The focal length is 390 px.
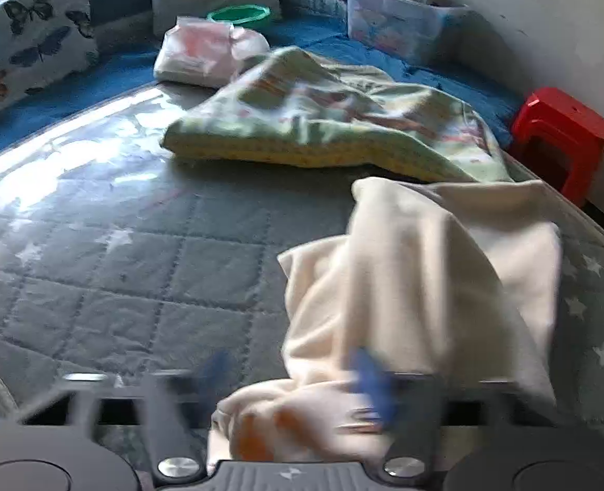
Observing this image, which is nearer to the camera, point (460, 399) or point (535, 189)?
point (460, 399)

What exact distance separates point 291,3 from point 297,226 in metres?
1.750

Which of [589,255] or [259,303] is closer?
[259,303]

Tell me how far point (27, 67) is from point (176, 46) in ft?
3.880

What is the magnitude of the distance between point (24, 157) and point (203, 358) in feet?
0.994

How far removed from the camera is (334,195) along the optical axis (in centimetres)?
29.4

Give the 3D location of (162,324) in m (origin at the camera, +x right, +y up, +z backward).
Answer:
(-0.080, -0.045, -0.209)

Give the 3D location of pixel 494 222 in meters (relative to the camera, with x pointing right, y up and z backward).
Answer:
(0.147, 0.019, -0.273)

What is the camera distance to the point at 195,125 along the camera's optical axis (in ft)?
0.983

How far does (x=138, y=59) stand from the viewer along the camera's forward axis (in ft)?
4.154

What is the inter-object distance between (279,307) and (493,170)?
0.707 feet

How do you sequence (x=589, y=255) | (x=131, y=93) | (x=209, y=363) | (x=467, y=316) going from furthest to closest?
1. (x=131, y=93)
2. (x=589, y=255)
3. (x=209, y=363)
4. (x=467, y=316)

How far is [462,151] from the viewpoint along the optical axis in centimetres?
32.6

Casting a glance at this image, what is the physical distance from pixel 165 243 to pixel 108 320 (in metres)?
0.067

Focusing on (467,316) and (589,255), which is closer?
(467,316)

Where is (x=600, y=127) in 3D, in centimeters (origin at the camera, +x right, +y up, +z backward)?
(92.5, 37.7, -90.1)

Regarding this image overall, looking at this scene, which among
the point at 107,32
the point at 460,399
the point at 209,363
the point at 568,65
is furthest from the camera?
the point at 107,32

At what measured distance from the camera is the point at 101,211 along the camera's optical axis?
0.269 metres

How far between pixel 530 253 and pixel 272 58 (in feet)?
0.954

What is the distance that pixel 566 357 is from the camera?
0.673 feet

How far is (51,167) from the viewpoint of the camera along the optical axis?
1.006 feet

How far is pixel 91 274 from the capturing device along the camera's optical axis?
23.0 cm

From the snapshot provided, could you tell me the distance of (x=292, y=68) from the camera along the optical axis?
357 millimetres
